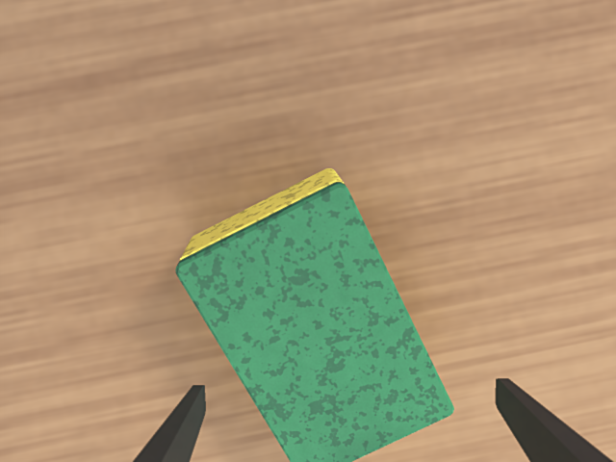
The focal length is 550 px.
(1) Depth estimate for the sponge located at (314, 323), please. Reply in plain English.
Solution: The camera sees the sponge located at (314, 323) at a depth of 18.1 cm.
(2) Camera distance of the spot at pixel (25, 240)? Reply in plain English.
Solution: Looking through the camera, the spot at pixel (25, 240) is about 20.3 cm away.
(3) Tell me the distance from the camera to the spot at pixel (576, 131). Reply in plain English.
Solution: The spot at pixel (576, 131) appears at a camera distance of 20.6 cm.
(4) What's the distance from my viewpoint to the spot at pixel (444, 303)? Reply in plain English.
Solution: Seen from the camera, the spot at pixel (444, 303) lies at a depth of 22.1 cm.
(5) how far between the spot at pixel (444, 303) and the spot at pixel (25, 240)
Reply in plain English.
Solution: The estimated distance from the spot at pixel (25, 240) to the spot at pixel (444, 303) is 16.3 cm.
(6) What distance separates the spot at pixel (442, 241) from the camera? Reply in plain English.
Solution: The depth at the spot at pixel (442, 241) is 21.4 cm.
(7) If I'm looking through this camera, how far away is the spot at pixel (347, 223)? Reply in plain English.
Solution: In camera coordinates, the spot at pixel (347, 223) has a depth of 17.2 cm.
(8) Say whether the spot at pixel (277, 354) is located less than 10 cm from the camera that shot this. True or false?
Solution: False.
